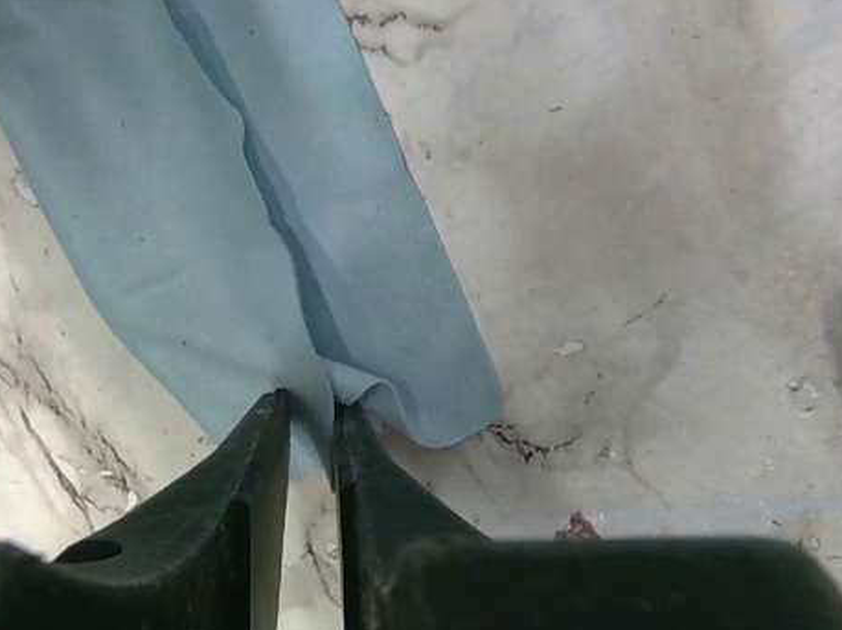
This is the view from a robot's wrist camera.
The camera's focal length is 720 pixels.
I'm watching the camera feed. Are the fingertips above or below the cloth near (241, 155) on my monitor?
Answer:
Below.
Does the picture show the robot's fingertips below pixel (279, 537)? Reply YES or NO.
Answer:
NO.
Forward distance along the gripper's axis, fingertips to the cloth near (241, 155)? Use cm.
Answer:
3.4 cm.
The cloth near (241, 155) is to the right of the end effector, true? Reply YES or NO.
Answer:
NO
